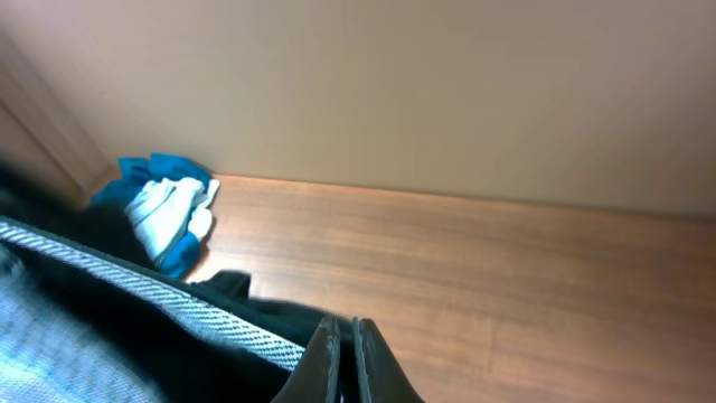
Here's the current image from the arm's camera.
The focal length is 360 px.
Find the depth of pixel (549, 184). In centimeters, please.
Around 73.5 cm.

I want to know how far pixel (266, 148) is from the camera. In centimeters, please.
Looks like 86.5 cm.

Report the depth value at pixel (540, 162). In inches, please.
Approximately 27.5 in.

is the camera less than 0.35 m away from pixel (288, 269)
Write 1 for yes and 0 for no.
0

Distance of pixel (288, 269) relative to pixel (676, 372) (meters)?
0.662 m or so.

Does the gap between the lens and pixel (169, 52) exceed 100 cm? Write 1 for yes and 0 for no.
0

